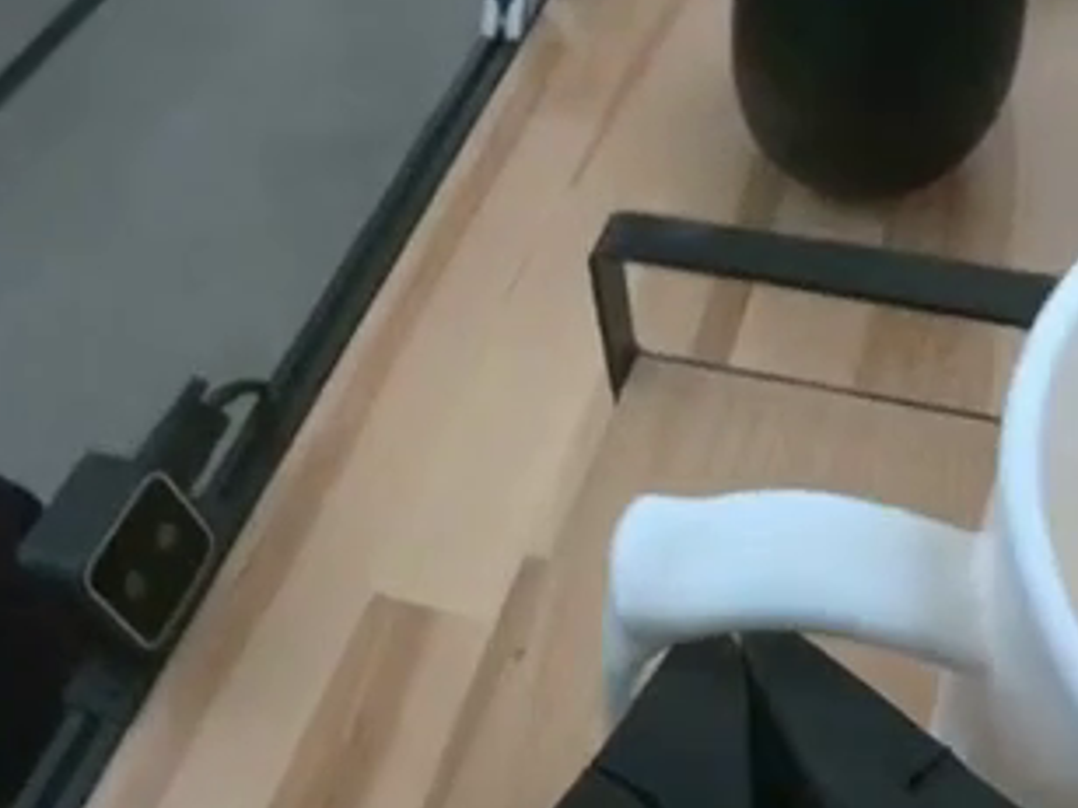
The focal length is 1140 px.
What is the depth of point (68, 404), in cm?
156.8
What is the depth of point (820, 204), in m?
0.446
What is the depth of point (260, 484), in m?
0.387
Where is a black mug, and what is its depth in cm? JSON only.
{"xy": [901, 22], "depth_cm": 36.8}
